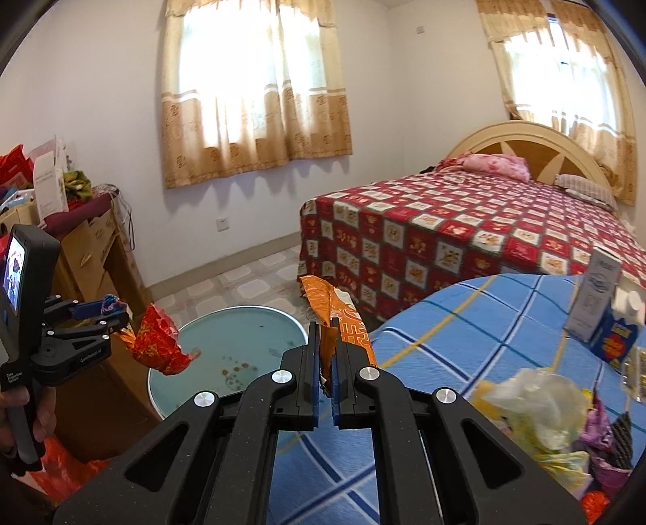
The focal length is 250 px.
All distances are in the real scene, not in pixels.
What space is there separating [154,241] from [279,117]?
3.922 ft

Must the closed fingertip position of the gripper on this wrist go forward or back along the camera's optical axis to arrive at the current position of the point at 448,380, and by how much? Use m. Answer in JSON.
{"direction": "forward", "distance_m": 0.072}

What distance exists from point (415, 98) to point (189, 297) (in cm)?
291.9

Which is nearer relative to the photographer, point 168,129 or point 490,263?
point 490,263

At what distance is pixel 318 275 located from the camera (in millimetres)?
1169

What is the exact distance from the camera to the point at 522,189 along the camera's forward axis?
115.4cm

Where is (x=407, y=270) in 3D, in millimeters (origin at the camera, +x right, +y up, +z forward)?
(276, -16, 756)

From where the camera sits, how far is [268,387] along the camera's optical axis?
0.230 feet

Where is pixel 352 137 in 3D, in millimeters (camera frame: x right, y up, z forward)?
(304, 1172, 2076)

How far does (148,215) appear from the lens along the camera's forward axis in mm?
1290

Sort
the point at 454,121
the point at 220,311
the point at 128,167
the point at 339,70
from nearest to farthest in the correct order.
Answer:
the point at 220,311
the point at 128,167
the point at 339,70
the point at 454,121

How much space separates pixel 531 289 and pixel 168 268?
6.009ft

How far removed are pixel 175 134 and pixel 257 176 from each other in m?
0.686

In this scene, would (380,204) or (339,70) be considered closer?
(380,204)

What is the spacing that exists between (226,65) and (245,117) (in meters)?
0.437

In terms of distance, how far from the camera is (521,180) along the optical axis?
136.4 cm

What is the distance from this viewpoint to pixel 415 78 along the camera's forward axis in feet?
6.740

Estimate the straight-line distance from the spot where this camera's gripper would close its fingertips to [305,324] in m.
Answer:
1.102

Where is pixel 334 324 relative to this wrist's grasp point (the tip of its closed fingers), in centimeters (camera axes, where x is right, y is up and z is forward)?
(0.6, 0.8, -1.2)

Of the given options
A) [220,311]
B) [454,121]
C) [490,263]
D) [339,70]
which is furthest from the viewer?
[454,121]

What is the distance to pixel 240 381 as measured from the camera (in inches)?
16.16

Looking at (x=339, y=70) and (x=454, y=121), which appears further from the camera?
(x=454, y=121)

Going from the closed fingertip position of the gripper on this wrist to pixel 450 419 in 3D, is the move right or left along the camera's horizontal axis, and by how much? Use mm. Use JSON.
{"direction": "right", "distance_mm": 33}

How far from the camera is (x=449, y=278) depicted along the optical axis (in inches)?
24.86

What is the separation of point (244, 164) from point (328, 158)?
790mm

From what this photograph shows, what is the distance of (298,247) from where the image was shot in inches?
79.79

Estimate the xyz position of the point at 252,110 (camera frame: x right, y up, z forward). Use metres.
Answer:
(-0.452, 1.038, 1.405)
